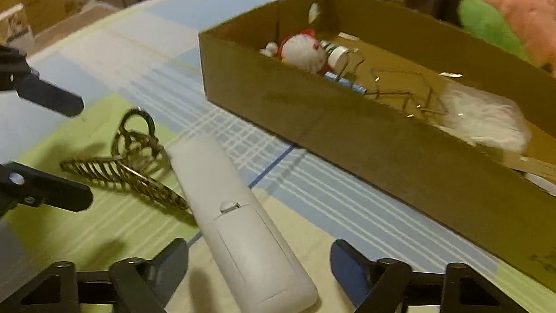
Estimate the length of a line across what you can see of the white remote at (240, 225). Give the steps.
True size ~ 3.7 cm
Edges: (207, 244), (266, 211)
Size in the image = sqrt((266 - 207)**2 + (244 - 211)**2) = 68 px
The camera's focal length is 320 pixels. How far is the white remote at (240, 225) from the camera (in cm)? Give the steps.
Depth = focal length * true size / size in the image = 320 * 3.7 / 68 = 17.4 cm
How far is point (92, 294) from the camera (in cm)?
7.9
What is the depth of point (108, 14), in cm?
115.8
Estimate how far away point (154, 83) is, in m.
0.29
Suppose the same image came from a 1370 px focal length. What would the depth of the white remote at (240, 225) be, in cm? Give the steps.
Depth = focal length * true size / size in the image = 1370 * 3.7 / 68 = 74.5 cm
